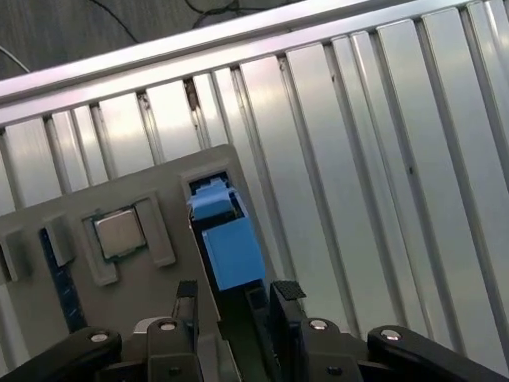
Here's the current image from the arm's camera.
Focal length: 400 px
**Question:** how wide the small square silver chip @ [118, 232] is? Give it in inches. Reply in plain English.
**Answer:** The small square silver chip @ [118, 232] measures 1.2 inches across.

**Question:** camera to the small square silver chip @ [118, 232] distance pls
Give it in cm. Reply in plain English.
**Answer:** Along the camera's viewing axis, the small square silver chip @ [118, 232] is 30.6 centimetres out.

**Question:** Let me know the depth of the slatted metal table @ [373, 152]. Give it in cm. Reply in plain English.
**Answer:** The slatted metal table @ [373, 152] is at a depth of 33.0 centimetres.

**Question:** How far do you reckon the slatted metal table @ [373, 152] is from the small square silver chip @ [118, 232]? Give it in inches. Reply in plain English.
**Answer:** distance from the slatted metal table @ [373, 152] to the small square silver chip @ [118, 232] is roughly 8.5 inches

